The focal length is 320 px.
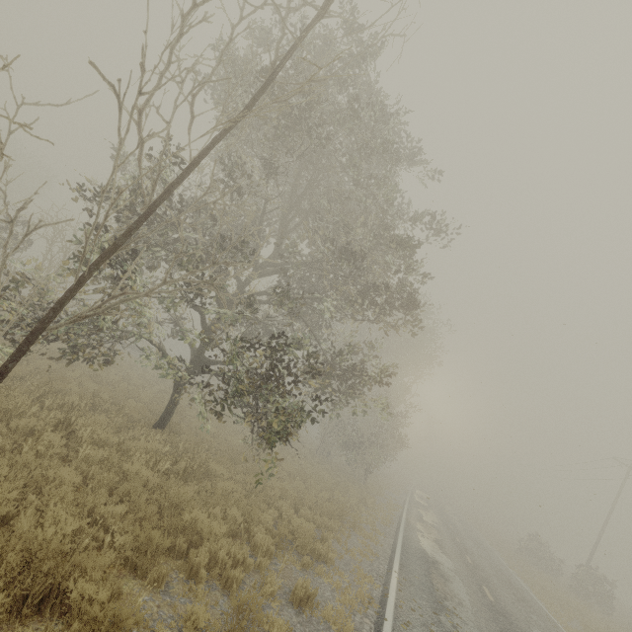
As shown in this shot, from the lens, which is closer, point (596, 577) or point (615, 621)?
point (615, 621)

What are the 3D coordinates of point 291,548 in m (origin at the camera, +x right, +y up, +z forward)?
(-0.64, -6.11, 8.30)

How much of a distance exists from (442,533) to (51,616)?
23037 millimetres

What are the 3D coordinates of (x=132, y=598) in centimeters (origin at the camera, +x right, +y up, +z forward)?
(-267, -413, 461)

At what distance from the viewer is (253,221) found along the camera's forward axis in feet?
47.7

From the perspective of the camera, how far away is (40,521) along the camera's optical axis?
4.82 metres

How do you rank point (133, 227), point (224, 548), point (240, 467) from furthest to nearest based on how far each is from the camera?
1. point (240, 467)
2. point (224, 548)
3. point (133, 227)

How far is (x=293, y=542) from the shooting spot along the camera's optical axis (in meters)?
8.35

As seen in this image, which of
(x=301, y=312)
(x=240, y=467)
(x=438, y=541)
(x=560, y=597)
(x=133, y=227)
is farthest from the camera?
(x=560, y=597)

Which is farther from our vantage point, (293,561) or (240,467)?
(240,467)

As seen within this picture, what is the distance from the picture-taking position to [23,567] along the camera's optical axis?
4172 millimetres

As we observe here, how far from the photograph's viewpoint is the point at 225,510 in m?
8.37

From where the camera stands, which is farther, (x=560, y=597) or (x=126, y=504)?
(x=560, y=597)

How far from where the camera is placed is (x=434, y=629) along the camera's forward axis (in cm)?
766

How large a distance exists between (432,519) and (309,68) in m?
29.1

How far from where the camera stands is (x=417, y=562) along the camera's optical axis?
12.2 m

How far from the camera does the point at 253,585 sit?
6.12 meters

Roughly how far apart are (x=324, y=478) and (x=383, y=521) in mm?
4196

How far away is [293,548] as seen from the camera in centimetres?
830

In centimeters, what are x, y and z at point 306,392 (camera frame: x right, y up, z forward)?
(-34, -281, 1162)

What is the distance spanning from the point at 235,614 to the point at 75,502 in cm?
349
